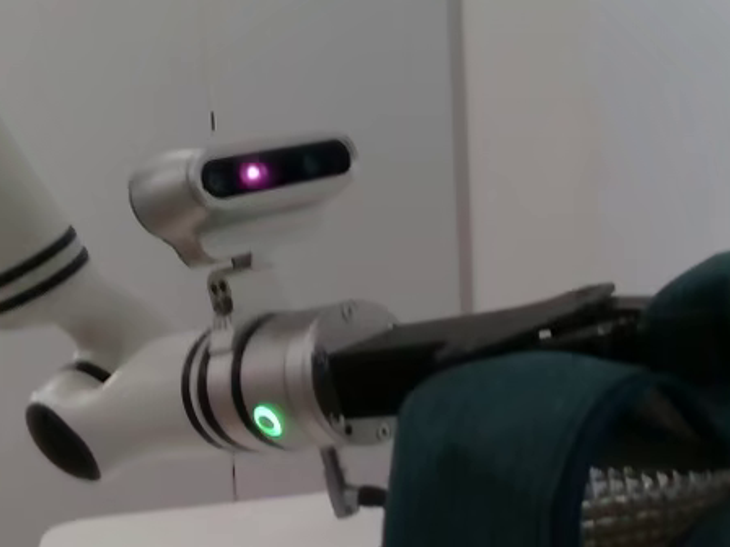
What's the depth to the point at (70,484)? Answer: approximately 4.8 feet
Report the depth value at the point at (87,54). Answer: approximately 4.6 feet
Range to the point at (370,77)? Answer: approximately 4.7 feet
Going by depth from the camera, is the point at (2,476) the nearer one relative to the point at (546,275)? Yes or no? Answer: no
